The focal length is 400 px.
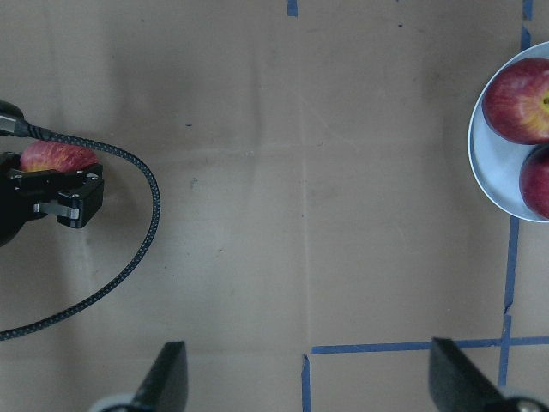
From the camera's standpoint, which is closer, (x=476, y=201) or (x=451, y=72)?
(x=451, y=72)

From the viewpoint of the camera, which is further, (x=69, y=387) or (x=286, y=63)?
(x=69, y=387)

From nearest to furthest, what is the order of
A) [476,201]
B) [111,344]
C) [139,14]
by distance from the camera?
[139,14] → [476,201] → [111,344]

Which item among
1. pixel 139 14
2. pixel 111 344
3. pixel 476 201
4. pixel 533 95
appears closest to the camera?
pixel 533 95

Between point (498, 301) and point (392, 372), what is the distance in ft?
0.489

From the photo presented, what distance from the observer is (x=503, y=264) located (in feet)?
1.464

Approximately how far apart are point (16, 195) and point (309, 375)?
1.190 ft

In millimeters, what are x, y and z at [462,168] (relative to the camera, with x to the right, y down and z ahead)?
(196, -37, 425)

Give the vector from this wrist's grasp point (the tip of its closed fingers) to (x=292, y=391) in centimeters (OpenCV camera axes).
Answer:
(0.4, 16.9, 32.1)

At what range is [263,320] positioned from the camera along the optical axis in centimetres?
46.2

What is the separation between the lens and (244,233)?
1.449 ft

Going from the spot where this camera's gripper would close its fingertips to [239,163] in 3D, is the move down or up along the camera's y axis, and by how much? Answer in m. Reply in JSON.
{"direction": "up", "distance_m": 0.103}

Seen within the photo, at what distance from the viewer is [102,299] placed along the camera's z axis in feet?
1.502

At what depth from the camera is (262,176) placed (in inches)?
16.87

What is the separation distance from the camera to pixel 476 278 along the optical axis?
1.476ft

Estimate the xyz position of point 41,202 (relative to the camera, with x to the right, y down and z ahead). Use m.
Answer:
(-0.195, 0.000, 0.324)

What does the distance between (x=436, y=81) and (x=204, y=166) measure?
0.257 metres

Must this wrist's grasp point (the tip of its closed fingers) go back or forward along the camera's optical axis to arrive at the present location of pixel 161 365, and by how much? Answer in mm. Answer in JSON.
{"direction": "back", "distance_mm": 34}

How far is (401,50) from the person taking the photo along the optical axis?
40.2 centimetres

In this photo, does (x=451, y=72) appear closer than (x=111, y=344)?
Yes

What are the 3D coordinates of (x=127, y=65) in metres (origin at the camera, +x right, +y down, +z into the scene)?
(-0.156, -0.141, 0.406)

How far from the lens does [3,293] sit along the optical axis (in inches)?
17.99

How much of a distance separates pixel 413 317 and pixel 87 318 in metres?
0.381

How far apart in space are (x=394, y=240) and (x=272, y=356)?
198 mm

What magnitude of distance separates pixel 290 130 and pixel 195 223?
0.146 meters

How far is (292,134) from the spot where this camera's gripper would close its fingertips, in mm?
292

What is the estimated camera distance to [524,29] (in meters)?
0.396
